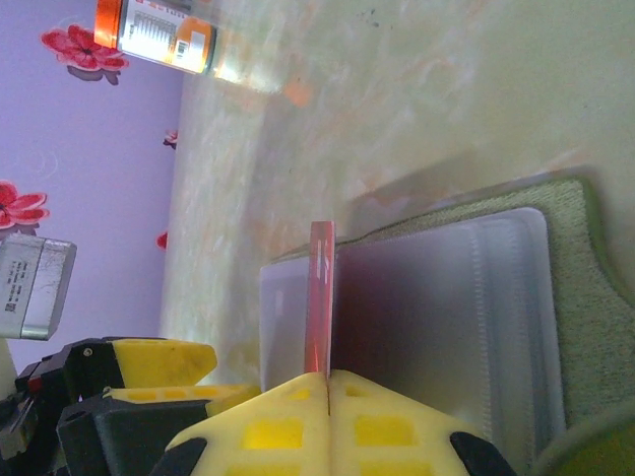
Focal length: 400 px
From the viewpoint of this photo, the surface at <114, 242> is 622 mm away.
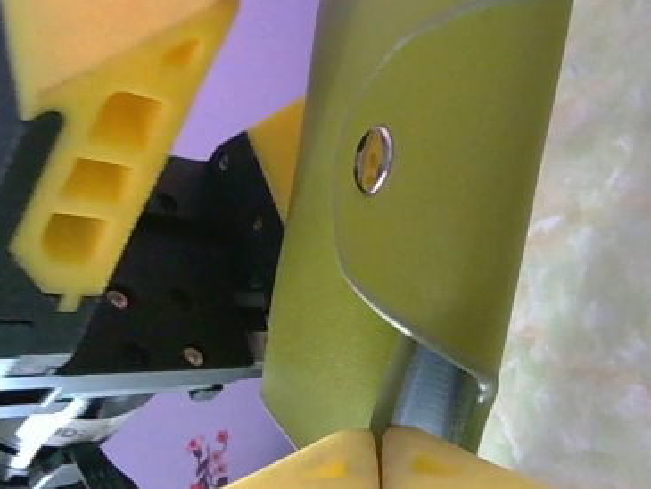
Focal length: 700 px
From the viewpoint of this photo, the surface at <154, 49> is 108 mm away.
